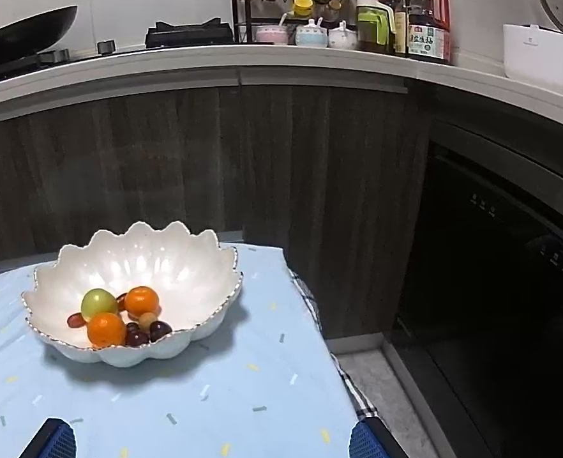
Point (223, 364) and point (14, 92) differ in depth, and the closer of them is point (223, 364).
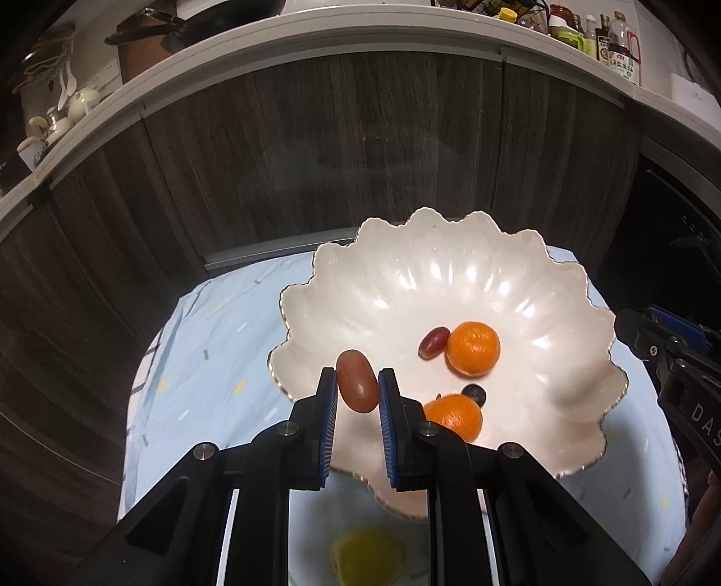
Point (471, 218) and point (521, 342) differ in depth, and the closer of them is point (521, 342).
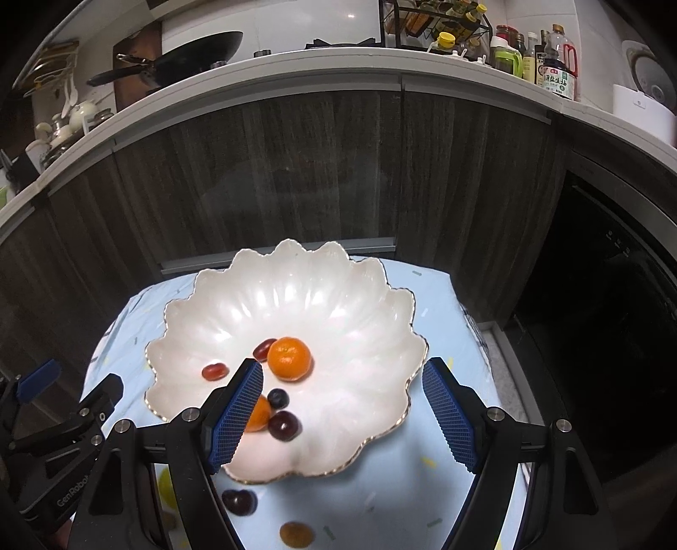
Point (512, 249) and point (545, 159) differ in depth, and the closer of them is point (545, 159).
